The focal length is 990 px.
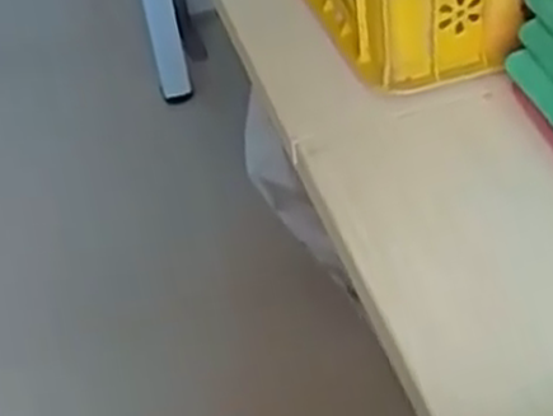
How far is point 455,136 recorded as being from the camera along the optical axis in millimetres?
671

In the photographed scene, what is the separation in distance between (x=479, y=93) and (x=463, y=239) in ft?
0.380

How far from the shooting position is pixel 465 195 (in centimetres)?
65.0

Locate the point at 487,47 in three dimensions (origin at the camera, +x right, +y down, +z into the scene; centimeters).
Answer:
(15.2, -11.6, 70.7)

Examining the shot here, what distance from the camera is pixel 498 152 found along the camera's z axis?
65.6 cm

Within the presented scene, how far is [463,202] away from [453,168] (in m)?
0.027

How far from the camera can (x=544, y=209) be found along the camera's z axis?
0.616 m

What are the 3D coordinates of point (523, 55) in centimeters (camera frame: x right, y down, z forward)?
(16.1, -10.0, 63.7)

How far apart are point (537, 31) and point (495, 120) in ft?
0.237

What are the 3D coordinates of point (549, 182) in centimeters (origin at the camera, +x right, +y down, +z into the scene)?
(17.6, -1.7, 62.7)

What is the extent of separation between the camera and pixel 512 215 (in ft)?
2.065

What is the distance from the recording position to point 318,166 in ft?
2.199

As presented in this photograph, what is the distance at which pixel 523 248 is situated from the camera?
2.032 feet

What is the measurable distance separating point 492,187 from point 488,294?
0.072 m

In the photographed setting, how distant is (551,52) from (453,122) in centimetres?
9.4

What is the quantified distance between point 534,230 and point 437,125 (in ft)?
0.357

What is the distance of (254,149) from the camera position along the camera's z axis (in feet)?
5.750

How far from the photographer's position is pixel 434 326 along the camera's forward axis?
63.4 centimetres
